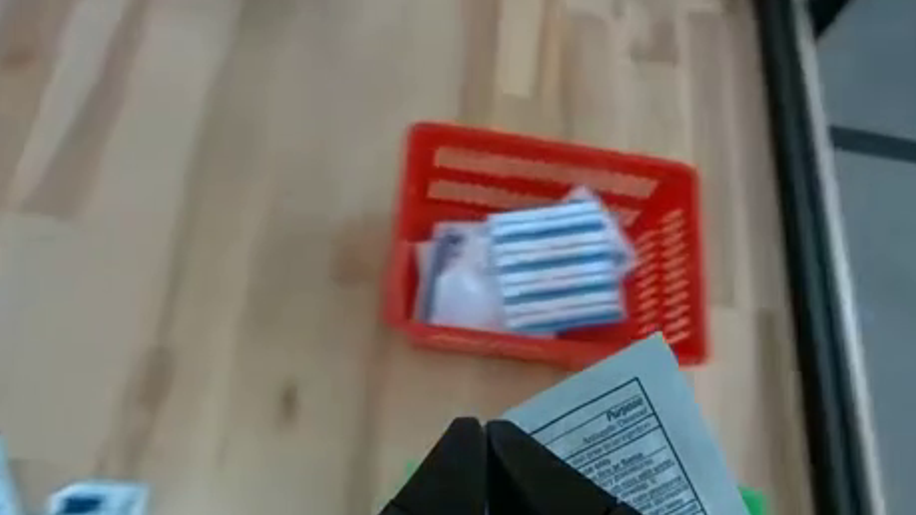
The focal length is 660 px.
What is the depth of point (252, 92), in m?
0.391
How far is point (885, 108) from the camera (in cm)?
157.1
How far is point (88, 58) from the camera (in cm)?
38.6
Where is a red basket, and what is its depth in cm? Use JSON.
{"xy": [475, 170], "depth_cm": 34.5}
